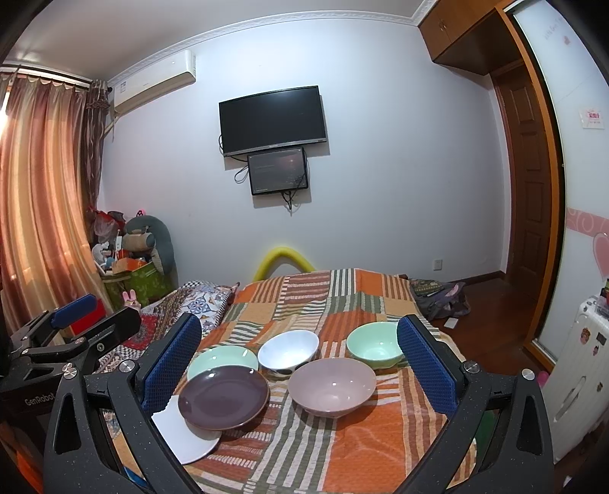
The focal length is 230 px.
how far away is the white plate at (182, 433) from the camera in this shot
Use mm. 310 mm
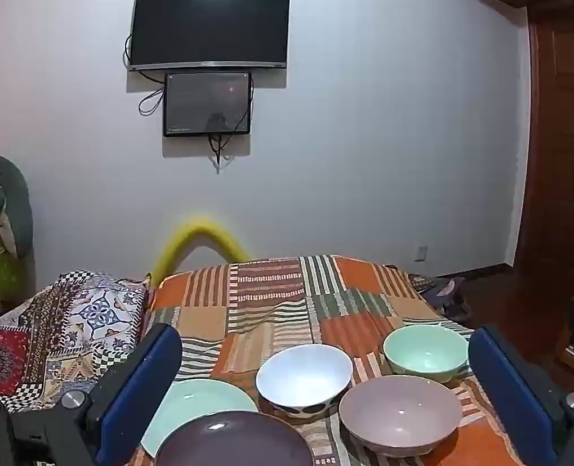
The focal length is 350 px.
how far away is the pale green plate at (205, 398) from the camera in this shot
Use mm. 496 mm
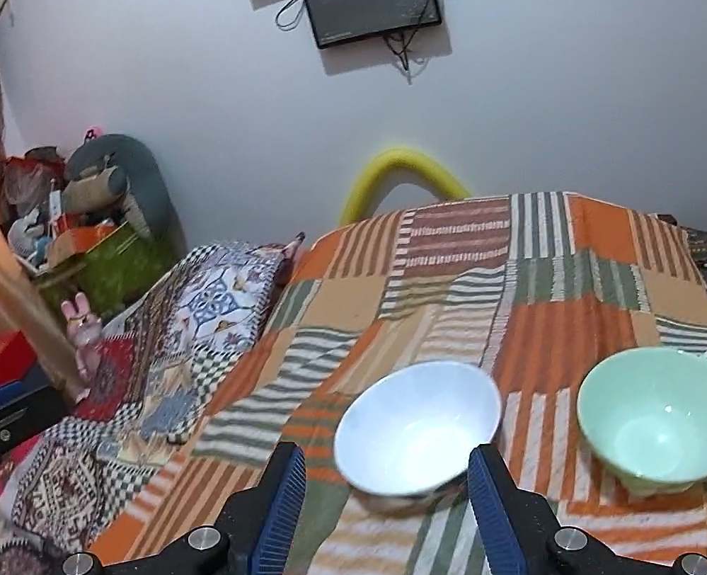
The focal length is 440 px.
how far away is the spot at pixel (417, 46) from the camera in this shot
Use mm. 1244 mm
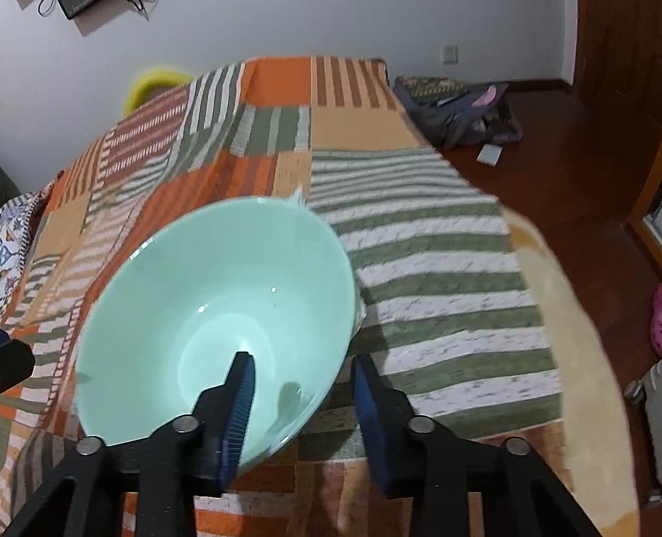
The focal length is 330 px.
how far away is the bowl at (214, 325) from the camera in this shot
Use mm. 191 mm
